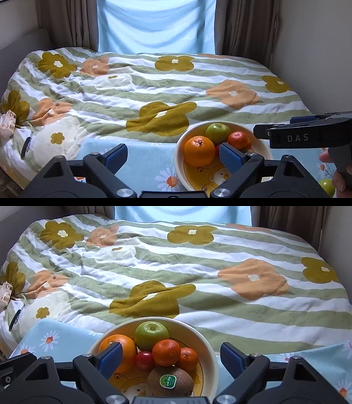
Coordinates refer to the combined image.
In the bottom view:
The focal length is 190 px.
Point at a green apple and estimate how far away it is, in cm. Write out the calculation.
Location: (151, 334)
Opposite edges: (136, 344), (163, 325)
Span in pixels = sqrt((163 - 136)^2 + (344 - 325)^2) = 33 px
True span ≈ 5.0 cm
Distance = focal length * true span / span in pixels = 190 * 5.0 / 33 = 28.8 cm
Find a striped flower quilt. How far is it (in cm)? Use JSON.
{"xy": [193, 266], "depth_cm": 79.8}
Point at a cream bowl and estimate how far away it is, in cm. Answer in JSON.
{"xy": [208, 347], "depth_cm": 25.9}
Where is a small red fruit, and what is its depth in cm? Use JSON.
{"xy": [144, 360], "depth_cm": 25.1}
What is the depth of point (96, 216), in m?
1.370
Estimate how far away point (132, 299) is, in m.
0.690
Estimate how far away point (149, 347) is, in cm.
26.5
